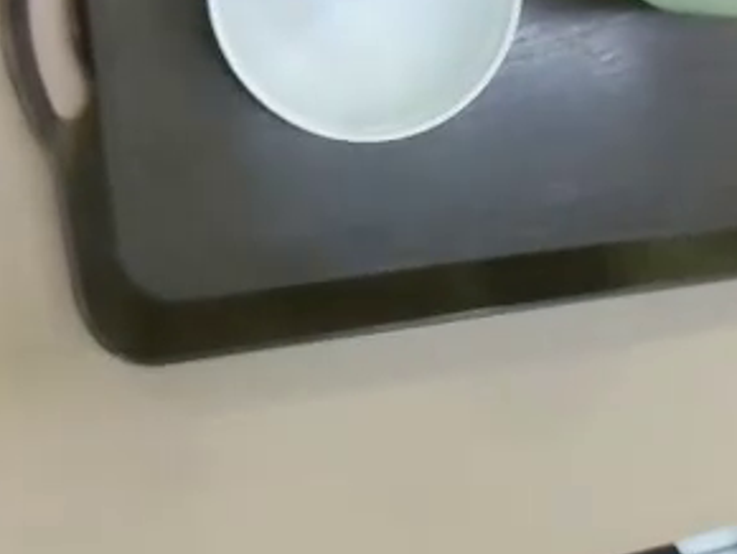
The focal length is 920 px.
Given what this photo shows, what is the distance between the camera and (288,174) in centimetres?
39.4

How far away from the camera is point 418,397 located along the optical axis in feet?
1.468

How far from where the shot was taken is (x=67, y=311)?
379 millimetres

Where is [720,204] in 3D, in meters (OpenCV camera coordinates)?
(0.188, -0.042, 0.471)

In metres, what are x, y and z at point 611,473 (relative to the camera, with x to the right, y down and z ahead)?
(0.138, 0.110, 0.502)

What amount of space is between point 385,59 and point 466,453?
20.6 centimetres

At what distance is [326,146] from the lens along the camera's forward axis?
15.62 inches

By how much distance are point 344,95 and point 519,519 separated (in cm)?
25.3

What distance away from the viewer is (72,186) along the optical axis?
36.7 cm

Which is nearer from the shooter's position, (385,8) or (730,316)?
(385,8)

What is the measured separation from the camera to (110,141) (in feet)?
1.206

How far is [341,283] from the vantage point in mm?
413

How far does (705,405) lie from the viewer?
1.686 feet

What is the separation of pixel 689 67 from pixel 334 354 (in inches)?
9.07

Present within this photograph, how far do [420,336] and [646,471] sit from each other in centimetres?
17.6

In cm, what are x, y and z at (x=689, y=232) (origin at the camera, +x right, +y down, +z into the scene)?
(16.9, -2.6, 46.9)

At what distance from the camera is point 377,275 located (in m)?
0.417

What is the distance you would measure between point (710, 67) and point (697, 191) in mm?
66

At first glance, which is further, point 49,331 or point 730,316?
point 730,316

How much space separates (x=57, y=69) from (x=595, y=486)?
14.04 inches
